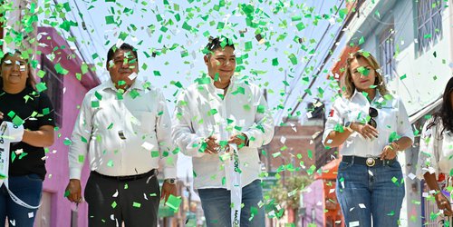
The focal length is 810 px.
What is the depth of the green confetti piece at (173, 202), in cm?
453.5
